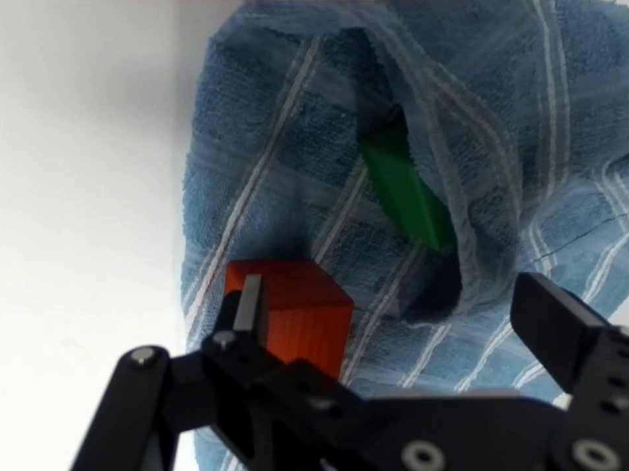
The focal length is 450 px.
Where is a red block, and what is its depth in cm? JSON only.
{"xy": [307, 302], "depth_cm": 20.3}
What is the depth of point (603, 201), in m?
0.280
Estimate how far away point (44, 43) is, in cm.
17.3
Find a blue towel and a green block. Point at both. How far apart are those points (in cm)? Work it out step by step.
Blue towel: at (558, 94), depth ~ 21.5 cm
Green block: at (415, 209), depth ~ 21.0 cm
Offset across the image ~ 8.9 cm
Depth offset = 21.5 - 21.0 = 0.5 cm
Straight-line distance = sqrt(offset across the image**2 + depth offset**2) = sqrt(8.9**2 + 0.5**2) = 8.9 cm
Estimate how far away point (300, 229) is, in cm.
23.9
